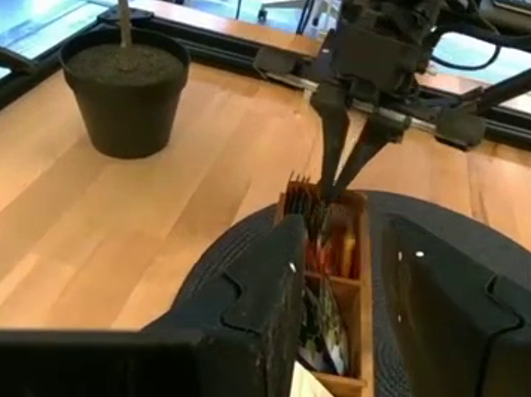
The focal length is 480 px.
(1) I need to know whether the wooden tray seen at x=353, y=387 is less than 100 mm from the hand's fingertips. Answer in JSON.
Solution: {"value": false}
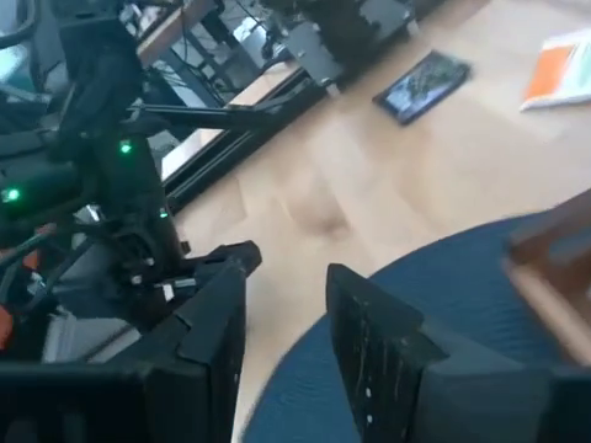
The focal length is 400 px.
(2) I need to know whether the wooden tray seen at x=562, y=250 is less than 200 mm from the hand's fingertips. Answer in JSON.
Solution: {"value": true}
